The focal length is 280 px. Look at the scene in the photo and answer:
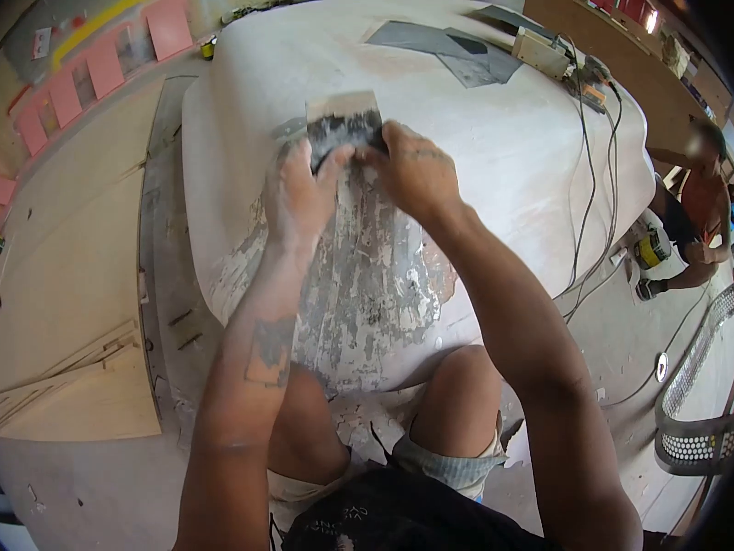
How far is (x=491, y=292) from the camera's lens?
256 millimetres

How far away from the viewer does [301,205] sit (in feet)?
0.91

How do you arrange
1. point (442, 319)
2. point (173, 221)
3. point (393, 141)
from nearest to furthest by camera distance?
point (393, 141), point (442, 319), point (173, 221)

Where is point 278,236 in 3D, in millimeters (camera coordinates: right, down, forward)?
(-91, -41, 281)

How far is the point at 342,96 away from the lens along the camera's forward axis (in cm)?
26.0

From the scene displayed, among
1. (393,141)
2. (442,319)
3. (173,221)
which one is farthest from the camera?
(173,221)

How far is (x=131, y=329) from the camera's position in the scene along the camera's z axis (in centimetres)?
68.1

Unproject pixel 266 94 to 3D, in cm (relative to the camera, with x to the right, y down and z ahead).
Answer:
(-17.1, -32.3, 40.0)

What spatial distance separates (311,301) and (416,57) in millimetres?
510

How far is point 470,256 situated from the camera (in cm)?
26.1

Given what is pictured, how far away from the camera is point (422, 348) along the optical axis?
44.2 centimetres

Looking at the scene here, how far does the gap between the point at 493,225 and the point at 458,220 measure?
0.25 metres

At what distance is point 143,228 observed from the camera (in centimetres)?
94.4

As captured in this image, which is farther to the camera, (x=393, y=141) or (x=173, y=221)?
(x=173, y=221)

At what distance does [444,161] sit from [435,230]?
0.08 metres

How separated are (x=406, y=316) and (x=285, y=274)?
22.6 cm

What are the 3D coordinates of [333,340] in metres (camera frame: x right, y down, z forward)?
(-0.050, 0.100, 0.427)

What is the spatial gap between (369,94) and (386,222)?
169 mm

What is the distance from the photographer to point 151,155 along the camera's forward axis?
112.7 centimetres

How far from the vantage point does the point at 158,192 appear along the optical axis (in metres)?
1.02

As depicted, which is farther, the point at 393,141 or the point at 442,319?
the point at 442,319

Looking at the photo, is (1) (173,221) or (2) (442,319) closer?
(2) (442,319)

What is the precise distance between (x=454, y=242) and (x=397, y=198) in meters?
0.08
